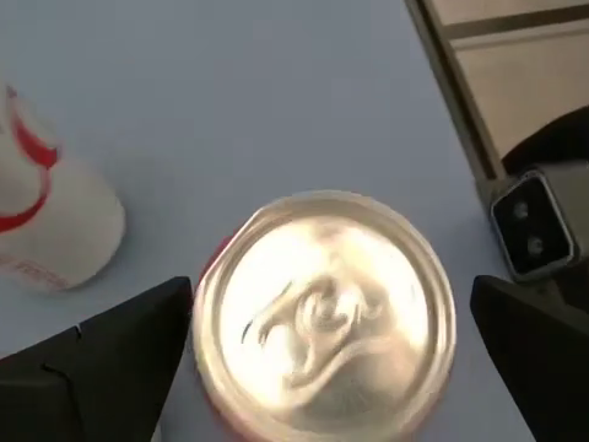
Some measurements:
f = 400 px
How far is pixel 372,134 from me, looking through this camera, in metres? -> Maybe 0.273 metres.
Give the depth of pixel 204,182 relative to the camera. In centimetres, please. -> The depth is 25.5 centimetres.
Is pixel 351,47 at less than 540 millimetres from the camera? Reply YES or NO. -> YES
